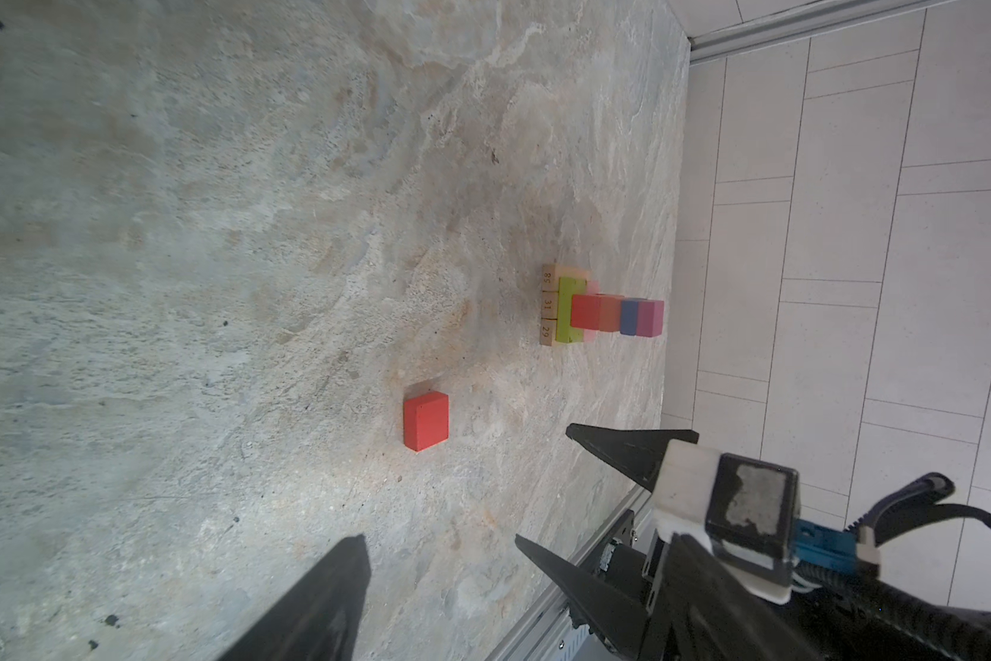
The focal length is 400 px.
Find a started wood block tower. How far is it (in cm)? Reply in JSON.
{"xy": [579, 312], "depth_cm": 38.3}
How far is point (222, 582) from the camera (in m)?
0.196
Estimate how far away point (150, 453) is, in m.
0.169
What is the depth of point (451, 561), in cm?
33.1
